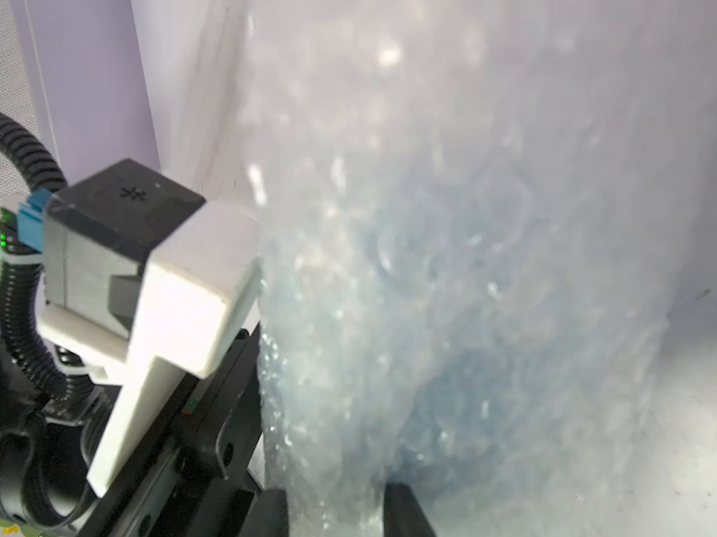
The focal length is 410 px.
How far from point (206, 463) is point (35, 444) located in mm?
66

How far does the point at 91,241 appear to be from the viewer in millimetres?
91

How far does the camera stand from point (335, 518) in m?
0.093

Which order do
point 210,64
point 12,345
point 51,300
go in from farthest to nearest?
point 210,64, point 12,345, point 51,300

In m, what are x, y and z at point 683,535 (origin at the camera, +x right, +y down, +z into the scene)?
(0.091, 0.071, 0.120)

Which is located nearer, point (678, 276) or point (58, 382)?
point (678, 276)

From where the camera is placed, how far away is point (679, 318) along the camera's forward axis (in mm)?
112

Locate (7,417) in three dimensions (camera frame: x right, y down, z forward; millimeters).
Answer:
(-131, 52, 141)

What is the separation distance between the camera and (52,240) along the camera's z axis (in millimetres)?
94

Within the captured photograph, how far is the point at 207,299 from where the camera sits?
0.090 metres

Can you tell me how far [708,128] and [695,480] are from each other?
86 millimetres

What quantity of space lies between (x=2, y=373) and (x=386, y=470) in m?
0.151

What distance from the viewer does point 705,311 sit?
10.7cm

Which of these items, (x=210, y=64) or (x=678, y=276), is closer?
(x=678, y=276)

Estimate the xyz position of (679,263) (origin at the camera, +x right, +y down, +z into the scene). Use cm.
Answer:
(8.1, -0.1, 10.9)

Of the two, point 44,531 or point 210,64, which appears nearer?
point 44,531

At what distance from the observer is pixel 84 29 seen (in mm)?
528

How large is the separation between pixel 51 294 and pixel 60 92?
0.570 m

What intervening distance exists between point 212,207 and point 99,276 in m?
0.033

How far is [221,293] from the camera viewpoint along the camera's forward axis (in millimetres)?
90

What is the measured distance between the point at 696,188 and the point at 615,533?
0.335ft

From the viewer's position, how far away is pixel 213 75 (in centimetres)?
33.9

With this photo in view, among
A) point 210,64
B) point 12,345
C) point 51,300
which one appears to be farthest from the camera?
point 210,64
